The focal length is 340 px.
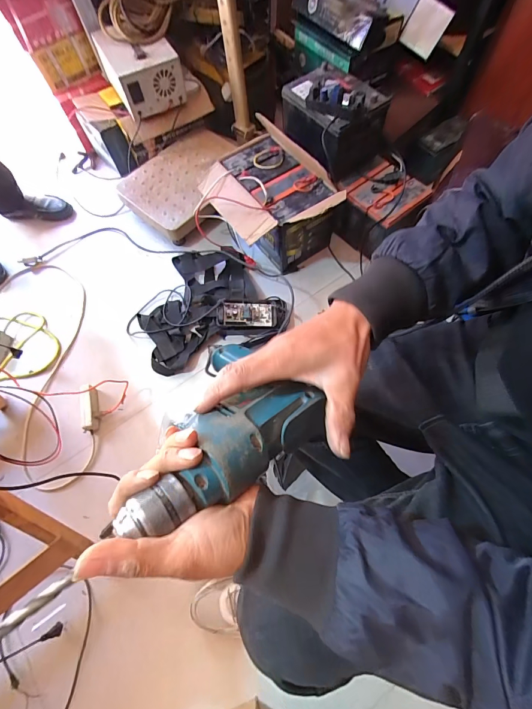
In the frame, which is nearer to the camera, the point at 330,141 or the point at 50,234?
the point at 330,141

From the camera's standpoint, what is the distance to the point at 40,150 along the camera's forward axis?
123.7cm

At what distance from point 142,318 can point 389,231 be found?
732mm

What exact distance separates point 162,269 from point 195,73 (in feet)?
2.172

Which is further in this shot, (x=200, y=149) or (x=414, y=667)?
(x=200, y=149)

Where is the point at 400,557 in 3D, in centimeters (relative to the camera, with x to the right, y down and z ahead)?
(9.5, 14.3, 23.8)

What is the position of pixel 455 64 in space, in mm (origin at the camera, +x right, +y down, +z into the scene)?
(538, -822, 957)

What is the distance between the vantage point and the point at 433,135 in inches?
41.56

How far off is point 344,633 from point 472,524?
174 millimetres

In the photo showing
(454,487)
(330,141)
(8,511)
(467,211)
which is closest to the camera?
(467,211)

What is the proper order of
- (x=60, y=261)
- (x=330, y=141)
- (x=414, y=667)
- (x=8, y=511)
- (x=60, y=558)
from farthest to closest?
(x=60, y=261) → (x=330, y=141) → (x=60, y=558) → (x=8, y=511) → (x=414, y=667)

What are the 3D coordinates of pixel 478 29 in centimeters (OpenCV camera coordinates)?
(56.1, -85.7, 88.9)

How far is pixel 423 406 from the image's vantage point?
45.0 centimetres

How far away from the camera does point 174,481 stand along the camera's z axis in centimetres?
25.2

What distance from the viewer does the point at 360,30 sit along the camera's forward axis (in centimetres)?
90.4

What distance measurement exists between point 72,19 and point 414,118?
102.8 centimetres

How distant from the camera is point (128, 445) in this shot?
0.885 metres

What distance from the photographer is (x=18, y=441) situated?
2.934ft

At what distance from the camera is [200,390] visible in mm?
925

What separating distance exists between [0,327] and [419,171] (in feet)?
4.525

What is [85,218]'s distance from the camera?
1192 mm

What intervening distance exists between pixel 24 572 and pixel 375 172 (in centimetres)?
126.7

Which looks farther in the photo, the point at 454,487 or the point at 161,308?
the point at 161,308
